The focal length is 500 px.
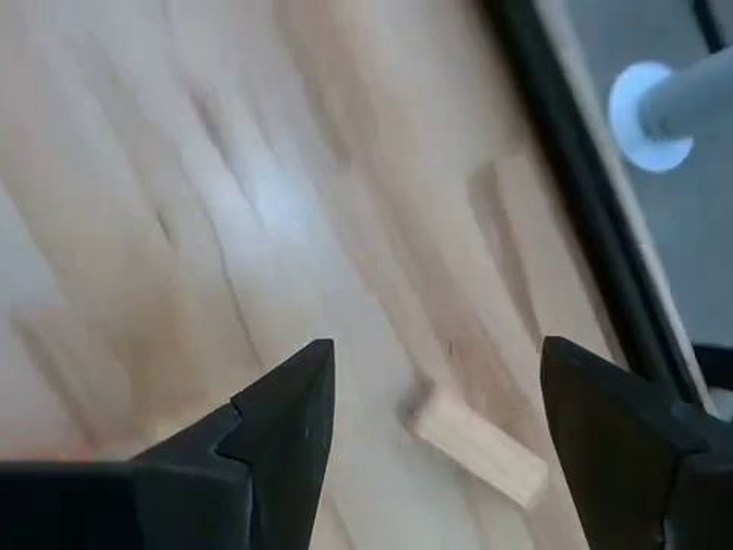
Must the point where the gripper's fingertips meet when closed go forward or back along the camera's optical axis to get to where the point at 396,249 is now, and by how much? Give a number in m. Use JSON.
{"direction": "forward", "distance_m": 0.126}

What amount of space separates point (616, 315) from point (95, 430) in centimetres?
25.6

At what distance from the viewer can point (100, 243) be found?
20.1cm

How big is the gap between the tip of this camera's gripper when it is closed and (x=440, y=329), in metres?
0.133

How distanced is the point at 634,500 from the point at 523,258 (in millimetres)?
194

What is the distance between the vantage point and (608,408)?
73mm

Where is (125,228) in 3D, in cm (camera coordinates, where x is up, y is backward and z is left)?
(1.9, -20.4, 9.7)

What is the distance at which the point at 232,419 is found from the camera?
71 millimetres

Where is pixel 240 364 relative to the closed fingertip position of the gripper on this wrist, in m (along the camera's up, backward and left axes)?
(-0.019, -0.105, 0.069)

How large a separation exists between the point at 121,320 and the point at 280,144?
9.9cm

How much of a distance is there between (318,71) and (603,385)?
0.196 metres

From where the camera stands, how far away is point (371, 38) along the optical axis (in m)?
0.234

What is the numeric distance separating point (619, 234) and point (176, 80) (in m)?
0.224

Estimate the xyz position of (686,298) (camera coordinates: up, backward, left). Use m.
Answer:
(-0.065, -1.314, -0.881)

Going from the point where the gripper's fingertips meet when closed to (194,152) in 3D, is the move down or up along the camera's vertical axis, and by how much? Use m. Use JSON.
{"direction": "up", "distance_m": 0.071}

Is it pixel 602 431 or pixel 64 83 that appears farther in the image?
pixel 64 83

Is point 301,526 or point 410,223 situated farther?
point 410,223

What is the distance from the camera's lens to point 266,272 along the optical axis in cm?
21.8

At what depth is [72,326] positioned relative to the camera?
0.647 feet

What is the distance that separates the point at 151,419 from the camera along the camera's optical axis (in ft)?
0.669

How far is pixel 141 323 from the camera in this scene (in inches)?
8.03

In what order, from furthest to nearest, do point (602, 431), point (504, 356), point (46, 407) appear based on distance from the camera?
point (504, 356) → point (46, 407) → point (602, 431)

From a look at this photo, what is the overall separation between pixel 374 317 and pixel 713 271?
1.478 metres

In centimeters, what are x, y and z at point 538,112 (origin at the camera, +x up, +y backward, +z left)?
(8.5, -25.3, -9.0)

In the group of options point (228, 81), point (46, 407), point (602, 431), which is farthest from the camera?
point (228, 81)

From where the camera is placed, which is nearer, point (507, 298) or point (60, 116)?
point (60, 116)

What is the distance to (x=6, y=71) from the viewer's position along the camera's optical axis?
19.4cm
